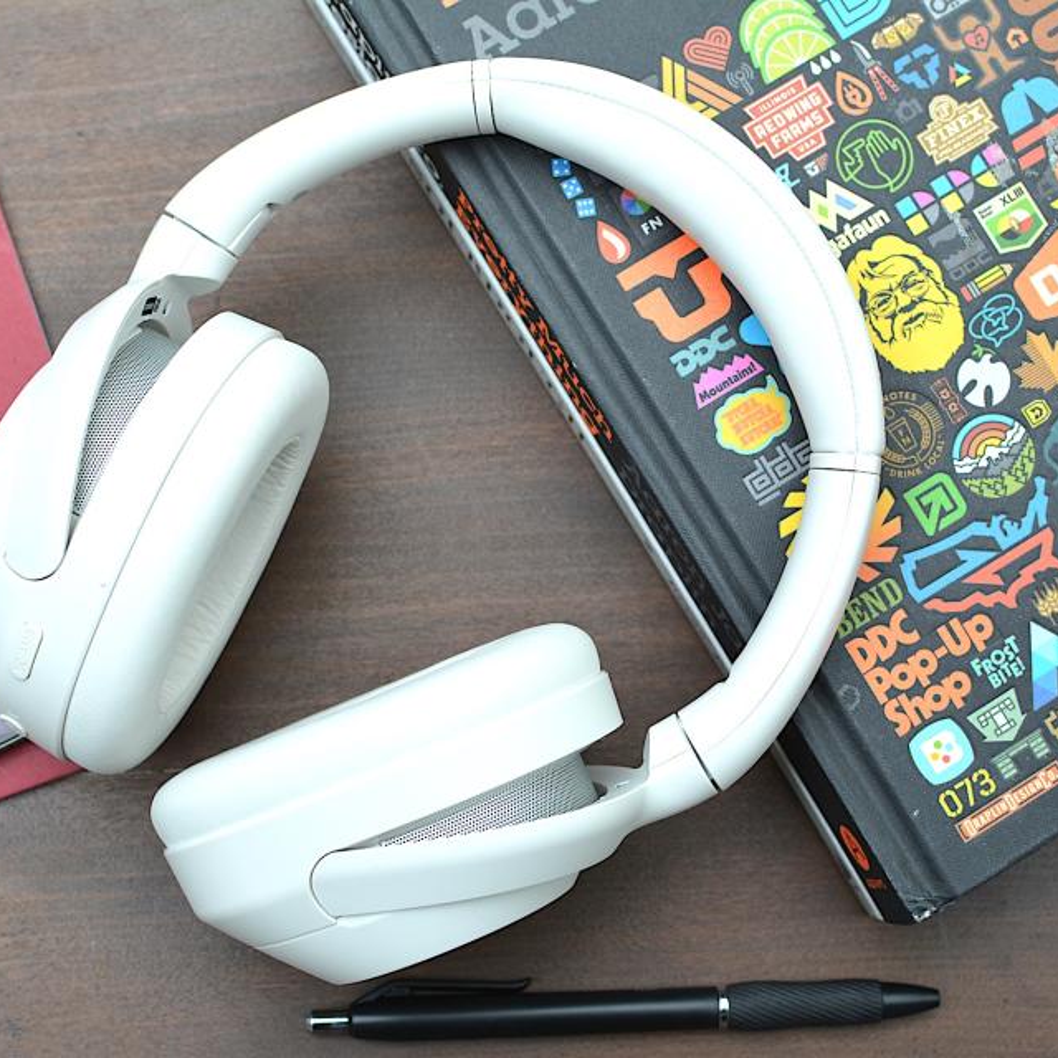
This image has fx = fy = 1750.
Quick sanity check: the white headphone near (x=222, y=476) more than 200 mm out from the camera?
Yes
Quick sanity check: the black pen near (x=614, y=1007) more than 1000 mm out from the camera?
No
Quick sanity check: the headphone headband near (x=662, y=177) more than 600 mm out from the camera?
No
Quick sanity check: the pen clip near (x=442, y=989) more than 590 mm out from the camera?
No
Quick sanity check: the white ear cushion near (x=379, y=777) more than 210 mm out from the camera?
Yes
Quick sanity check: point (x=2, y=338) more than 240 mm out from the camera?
Yes
